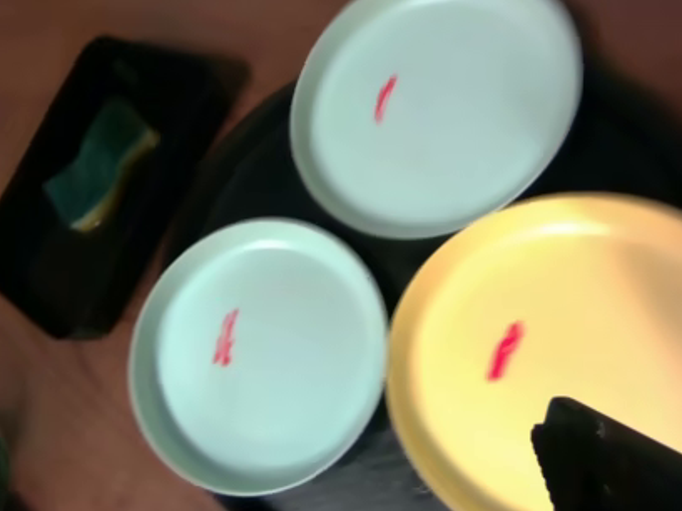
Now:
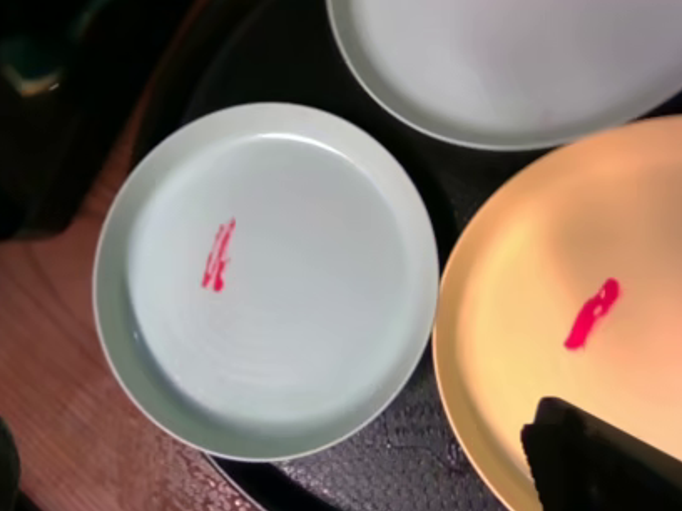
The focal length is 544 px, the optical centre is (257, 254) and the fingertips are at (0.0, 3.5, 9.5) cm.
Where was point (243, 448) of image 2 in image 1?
[242, 486]
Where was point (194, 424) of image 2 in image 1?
[207, 472]
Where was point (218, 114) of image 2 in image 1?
[222, 231]
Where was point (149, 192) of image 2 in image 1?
[172, 294]
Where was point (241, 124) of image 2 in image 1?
[240, 238]
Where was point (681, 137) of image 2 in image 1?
[539, 212]
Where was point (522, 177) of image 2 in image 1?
[440, 252]
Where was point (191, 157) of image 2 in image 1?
[203, 265]
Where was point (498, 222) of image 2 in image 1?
[428, 289]
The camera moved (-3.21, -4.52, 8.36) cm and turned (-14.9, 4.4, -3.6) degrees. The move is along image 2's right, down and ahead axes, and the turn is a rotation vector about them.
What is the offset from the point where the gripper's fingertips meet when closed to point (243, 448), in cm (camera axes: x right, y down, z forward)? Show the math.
In image 1: (242, 486)
Lens distortion: small
With the camera's turn undone = (242, 486) rotated by (14.9, -4.4, 3.6) degrees = (193, 331)
Shift in y = 331 - 448 = -117 px
Pixels from centre = 331 - 254 = 77 px
Depth = (focal length * move down - pixels from centre * move ahead) / shift = (544 * (-4.52) - 77 * 8.36) / (-117) = (-2458.88 - 643.72) / (-117) = -3102.6 / (-117) = 26.5 cm
Right of the camera = (x - centre x) * depth / focal length = (243 - 257) * 26.5 / 544 = -0.7 cm
Down from the camera = (y - centre y) * depth / focal length = (448 - 254) * 26.5 / 544 = 9.5 cm
Offset = (right, down, depth) - fingertips = (-0.7, 9.5, 26.5) - (0.0, 3.5, 9.5) = (-0.7, 6.0, 17.0) cm
Would closing now pinch that exact spot? no
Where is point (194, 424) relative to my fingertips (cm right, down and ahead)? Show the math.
In image 1: (207, 472)
Lens distortion: small
With the camera's turn undone = (207, 472) rotated by (14.9, -4.4, 3.6) degrees = (160, 317)
Shift in y = 317 - 424 = -107 px
Pixels from centre = 317 - 254 = 63 px
Depth = (focal length * move down - pixels from centre * move ahead) / shift = (544 * (-4.52) - 63 * 8.36) / (-107) = (-2458.88 - 526.68) / (-107) = -2985.56 / (-107) = 27.9 cm
Right of the camera = (x - centre x) * depth / focal length = (194 - 257) * 27.9 / 544 = -3.2 cm
Down from the camera = (y - centre y) * depth / focal length = (424 - 254) * 27.9 / 544 = 8.7 cm
Offset = (right, down, depth) - fingertips = (-3.2, 8.7, 27.9) - (0.0, 3.5, 9.5) = (-3.2, 5.2, 18.4) cm
Would closing now pinch that exact spot? no
